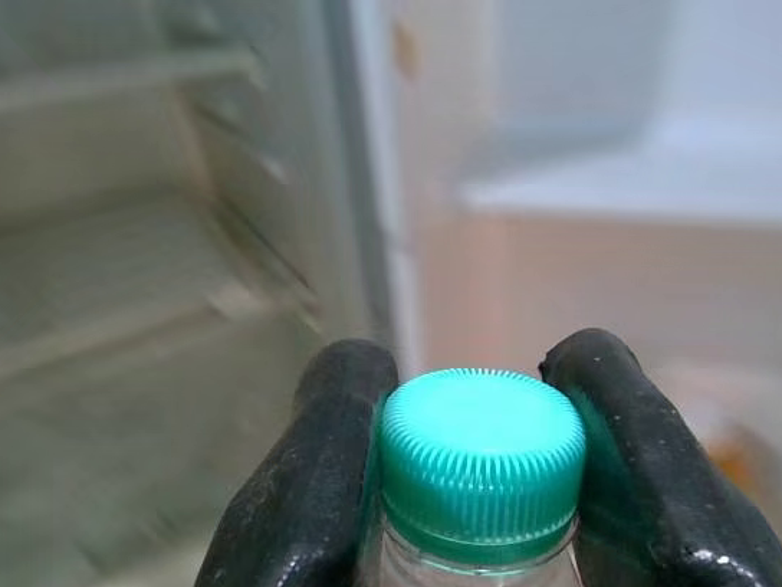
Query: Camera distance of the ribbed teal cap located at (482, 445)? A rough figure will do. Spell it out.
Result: seven centimetres
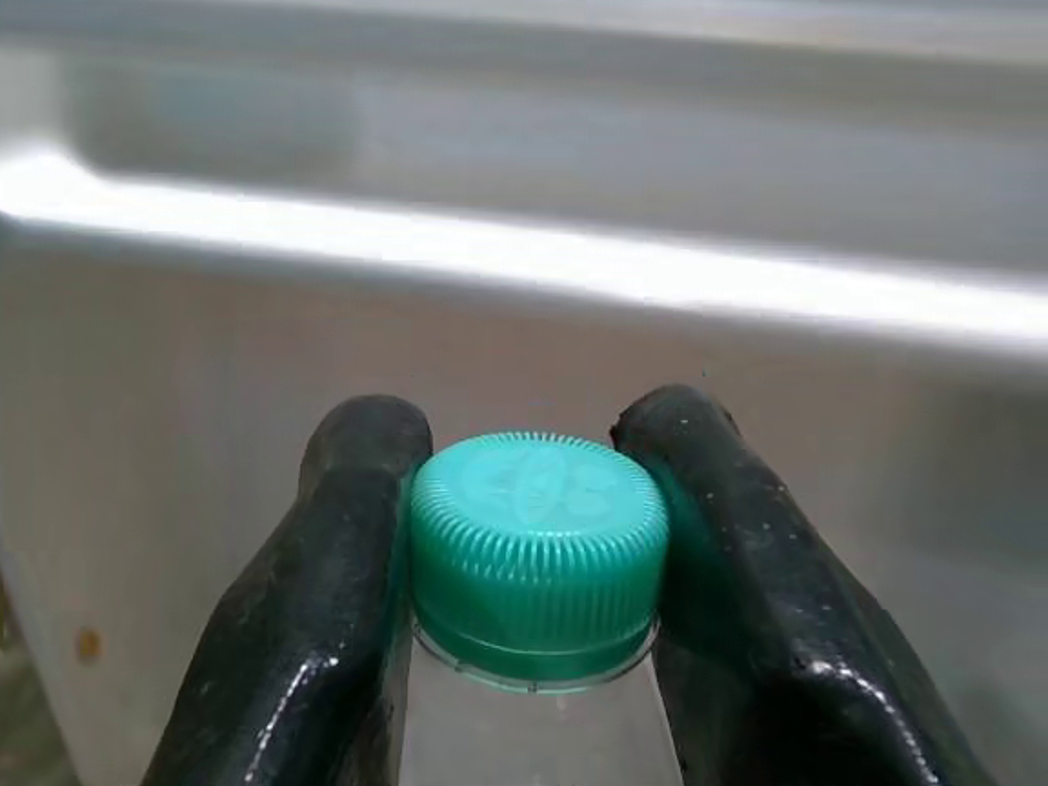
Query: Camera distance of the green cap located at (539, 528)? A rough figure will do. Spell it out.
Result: seven centimetres
